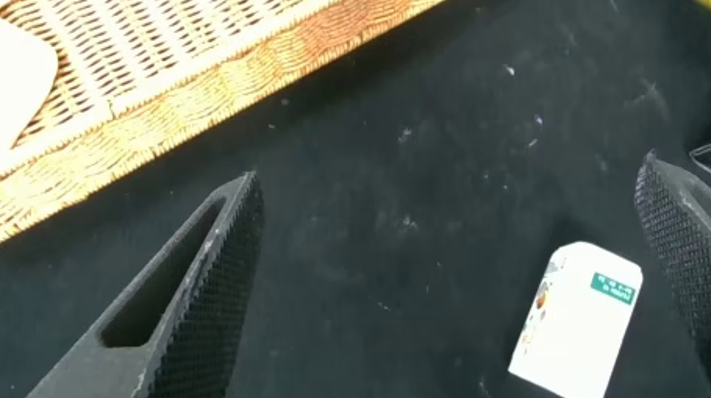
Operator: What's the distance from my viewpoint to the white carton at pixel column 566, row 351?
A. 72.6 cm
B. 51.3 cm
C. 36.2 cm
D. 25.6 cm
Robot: D
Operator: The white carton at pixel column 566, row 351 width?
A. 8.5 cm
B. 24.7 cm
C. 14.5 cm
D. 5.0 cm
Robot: D
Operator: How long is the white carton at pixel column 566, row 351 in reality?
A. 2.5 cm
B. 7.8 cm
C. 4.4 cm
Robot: B
